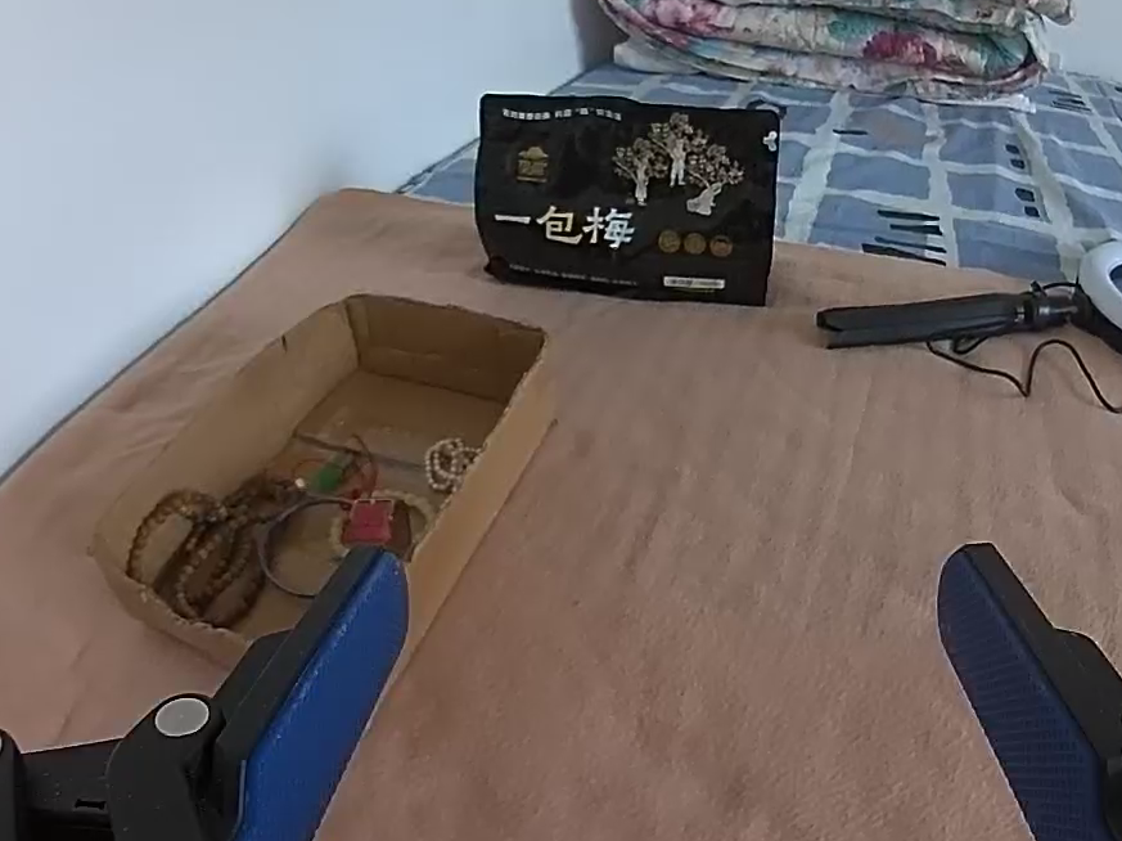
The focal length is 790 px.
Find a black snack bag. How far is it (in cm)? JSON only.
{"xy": [613, 194], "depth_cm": 59.3}
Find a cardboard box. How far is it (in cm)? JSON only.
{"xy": [400, 374], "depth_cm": 52.0}
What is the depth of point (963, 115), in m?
1.098
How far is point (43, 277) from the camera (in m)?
0.450
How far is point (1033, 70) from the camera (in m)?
1.079
